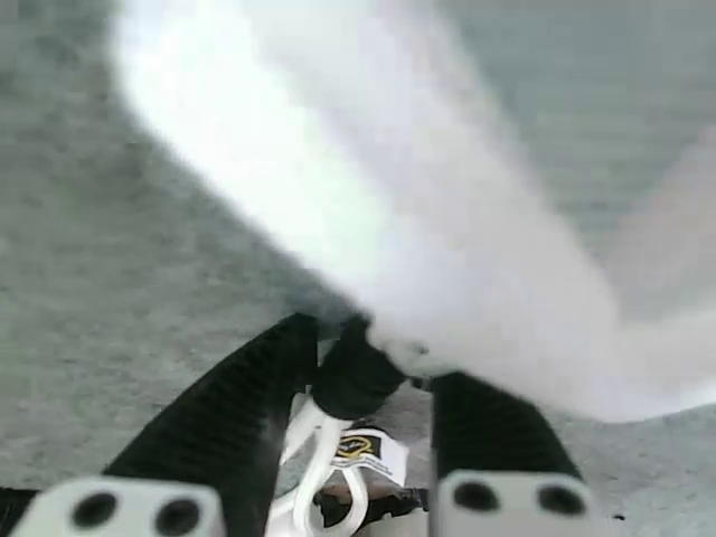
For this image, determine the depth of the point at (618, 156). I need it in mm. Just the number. 81
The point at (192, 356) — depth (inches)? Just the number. 5.0
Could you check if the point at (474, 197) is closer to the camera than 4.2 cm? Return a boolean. False
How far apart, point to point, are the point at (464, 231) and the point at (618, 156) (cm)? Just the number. 2.7
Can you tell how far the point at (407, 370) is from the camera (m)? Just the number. 0.113
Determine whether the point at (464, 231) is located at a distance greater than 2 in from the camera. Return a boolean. True
